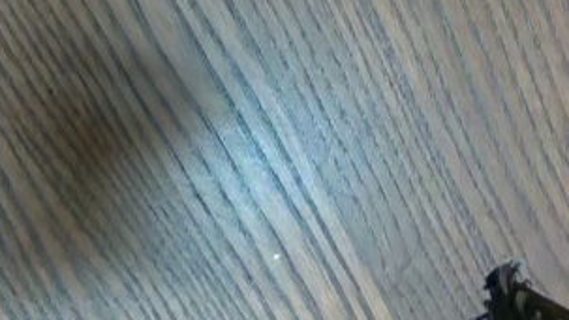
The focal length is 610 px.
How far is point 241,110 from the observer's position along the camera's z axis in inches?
6.95

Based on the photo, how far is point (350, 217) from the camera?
198 millimetres

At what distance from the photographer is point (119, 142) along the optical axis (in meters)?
0.164

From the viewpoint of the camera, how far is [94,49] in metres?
0.156

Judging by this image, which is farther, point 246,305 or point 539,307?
point 246,305

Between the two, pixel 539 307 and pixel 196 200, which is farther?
pixel 196 200

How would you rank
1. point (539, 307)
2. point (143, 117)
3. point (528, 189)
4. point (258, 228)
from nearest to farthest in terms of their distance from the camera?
1. point (539, 307)
2. point (143, 117)
3. point (258, 228)
4. point (528, 189)

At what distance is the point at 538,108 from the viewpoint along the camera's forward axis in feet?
0.720

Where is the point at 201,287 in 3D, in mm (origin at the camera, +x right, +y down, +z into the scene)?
(-25, 37, 182)

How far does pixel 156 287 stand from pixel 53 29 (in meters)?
0.078

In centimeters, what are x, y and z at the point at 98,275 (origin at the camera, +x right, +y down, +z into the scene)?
(-5.2, 3.2, 16.9)

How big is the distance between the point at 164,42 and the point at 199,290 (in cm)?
7.3

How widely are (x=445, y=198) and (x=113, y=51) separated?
0.388 feet

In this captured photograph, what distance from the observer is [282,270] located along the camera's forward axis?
0.192 meters

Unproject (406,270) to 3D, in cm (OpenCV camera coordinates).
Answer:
(3.8, 3.5, 21.0)

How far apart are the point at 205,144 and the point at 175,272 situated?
0.038 m

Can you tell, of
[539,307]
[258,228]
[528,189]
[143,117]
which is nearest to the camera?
[539,307]

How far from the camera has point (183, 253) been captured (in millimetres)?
178

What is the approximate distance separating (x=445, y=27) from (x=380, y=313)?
0.094 metres

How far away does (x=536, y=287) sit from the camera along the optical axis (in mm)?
233

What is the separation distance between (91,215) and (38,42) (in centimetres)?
4.9

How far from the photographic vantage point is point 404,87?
0.197 meters

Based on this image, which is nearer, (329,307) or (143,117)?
(143,117)
